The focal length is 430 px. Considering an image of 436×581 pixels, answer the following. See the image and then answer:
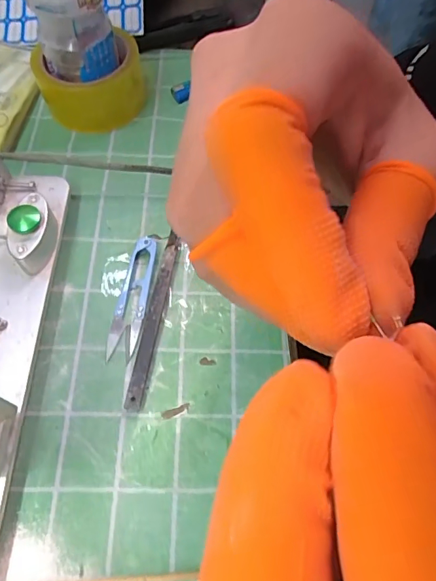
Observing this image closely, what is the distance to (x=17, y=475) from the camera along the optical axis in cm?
28.6

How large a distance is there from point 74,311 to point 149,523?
0.531 ft

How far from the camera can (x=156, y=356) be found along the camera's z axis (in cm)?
32.2

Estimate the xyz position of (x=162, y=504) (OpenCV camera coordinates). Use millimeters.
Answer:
(-36, 137, 279)

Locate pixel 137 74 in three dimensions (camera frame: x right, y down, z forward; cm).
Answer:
(-7.7, -20.7, 41.7)

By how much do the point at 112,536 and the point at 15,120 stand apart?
1.215ft

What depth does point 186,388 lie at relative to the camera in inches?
12.43

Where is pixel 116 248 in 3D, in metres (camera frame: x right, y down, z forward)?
(-0.086, -0.036, 0.368)

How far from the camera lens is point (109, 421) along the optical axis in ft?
0.995

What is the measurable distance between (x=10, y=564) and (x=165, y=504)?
97 millimetres

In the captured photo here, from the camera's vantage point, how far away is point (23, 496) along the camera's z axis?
28.0cm

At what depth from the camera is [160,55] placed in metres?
0.473

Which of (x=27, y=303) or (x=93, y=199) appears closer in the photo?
(x=27, y=303)

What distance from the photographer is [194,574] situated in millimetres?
258

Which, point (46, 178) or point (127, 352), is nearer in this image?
point (127, 352)

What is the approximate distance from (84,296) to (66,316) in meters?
0.021

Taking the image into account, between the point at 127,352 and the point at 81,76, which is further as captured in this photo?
the point at 81,76

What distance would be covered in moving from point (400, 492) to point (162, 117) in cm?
42.9

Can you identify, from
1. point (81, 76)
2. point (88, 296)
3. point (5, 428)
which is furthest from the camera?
point (81, 76)

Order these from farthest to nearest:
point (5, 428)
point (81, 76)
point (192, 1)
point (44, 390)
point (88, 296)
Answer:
point (192, 1) → point (81, 76) → point (88, 296) → point (44, 390) → point (5, 428)

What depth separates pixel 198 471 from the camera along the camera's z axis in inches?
11.32

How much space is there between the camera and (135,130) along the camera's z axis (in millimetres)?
424

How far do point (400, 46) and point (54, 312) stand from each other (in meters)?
0.452
